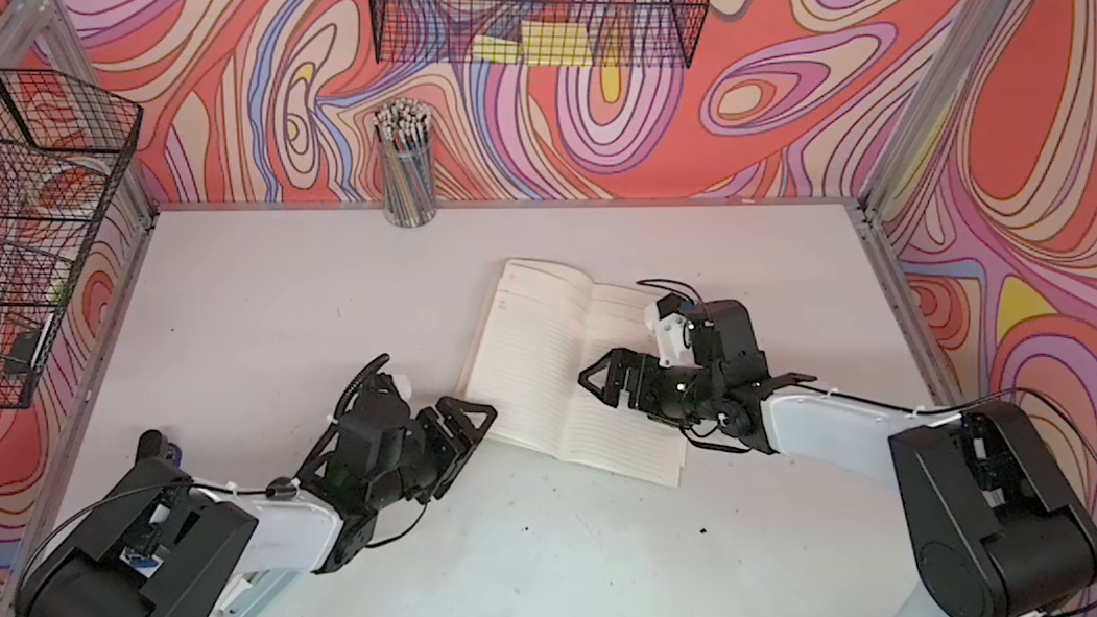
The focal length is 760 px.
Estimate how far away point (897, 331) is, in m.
1.082
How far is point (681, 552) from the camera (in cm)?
88.3
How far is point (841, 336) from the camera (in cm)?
107.2
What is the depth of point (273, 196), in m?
1.252
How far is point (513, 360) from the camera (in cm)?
98.9
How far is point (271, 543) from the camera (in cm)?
56.8
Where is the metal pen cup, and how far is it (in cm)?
(405, 142), 107.7 cm
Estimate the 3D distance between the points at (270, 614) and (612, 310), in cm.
57.7
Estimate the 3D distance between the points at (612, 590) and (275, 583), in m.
0.371
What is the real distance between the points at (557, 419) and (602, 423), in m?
0.056
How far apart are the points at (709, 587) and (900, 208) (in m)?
0.703
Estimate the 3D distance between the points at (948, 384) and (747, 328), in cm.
51.0
